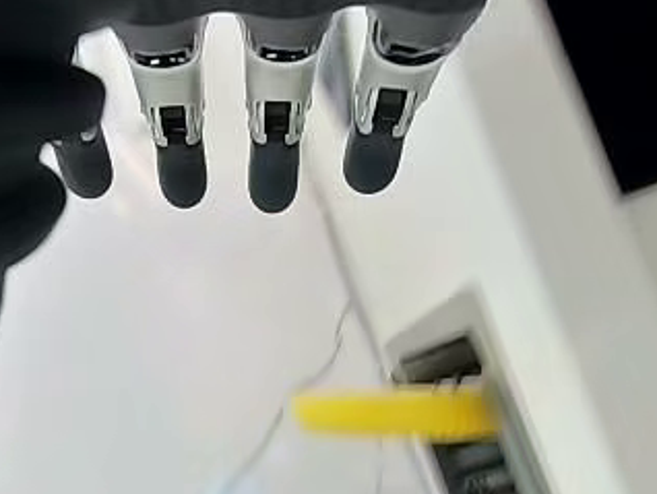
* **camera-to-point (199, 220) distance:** 0.845 meters
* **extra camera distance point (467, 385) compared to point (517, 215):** 0.092 meters
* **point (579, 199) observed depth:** 0.331 meters
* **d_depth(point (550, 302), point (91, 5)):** 0.253 meters
